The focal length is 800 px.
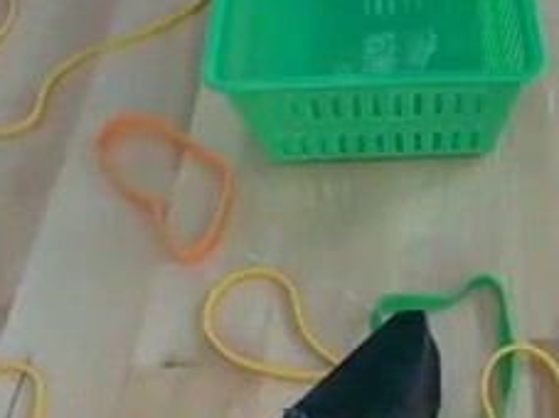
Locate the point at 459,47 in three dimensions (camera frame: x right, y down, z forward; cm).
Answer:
(7.8, -7.0, 33.9)

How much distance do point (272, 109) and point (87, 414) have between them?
0.114 meters

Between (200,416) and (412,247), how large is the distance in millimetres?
92

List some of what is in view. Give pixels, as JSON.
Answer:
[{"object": "green band", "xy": [446, 303]}]

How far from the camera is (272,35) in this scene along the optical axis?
0.345 metres

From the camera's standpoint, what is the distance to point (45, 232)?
0.313 m

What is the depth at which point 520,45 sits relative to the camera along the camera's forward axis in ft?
0.881

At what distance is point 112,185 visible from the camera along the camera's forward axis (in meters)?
0.322

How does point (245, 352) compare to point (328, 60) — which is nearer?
point (245, 352)

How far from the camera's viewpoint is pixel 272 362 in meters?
0.268

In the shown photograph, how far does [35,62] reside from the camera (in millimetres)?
368

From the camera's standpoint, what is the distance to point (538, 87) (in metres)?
0.322

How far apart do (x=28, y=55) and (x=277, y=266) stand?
159 mm

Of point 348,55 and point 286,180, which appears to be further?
point 348,55

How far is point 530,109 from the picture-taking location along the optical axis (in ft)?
1.033

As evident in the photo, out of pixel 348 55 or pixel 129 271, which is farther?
pixel 348 55

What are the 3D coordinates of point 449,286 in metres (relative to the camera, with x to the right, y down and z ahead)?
(0.059, 0.027, 0.274)

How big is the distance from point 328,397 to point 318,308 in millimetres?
199
